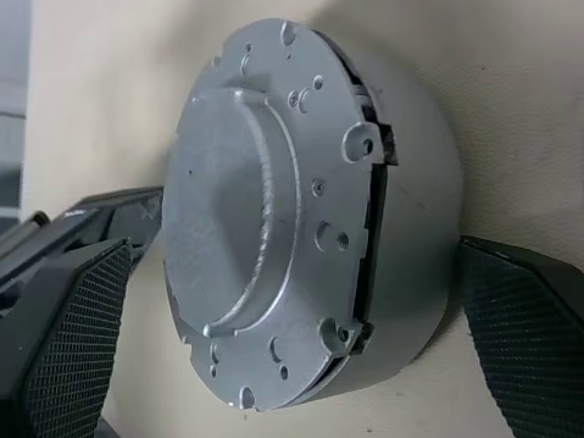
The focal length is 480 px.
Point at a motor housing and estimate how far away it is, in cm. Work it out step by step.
Pixel: (405, 225)
Edges: (296, 404), (325, 35)
Size in the image = sqrt((325 - 296)^2 + (404 - 35)^2) = 370 px
Physical size ≈ 7.0 cm
Depth = focal length * physical size / size in the image = 480 * 7.0 / 370 = 9.1 cm
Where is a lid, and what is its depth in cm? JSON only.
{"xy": [254, 214], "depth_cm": 9.8}
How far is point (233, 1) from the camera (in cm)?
17.7
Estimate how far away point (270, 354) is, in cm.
9.9
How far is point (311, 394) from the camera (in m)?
0.089
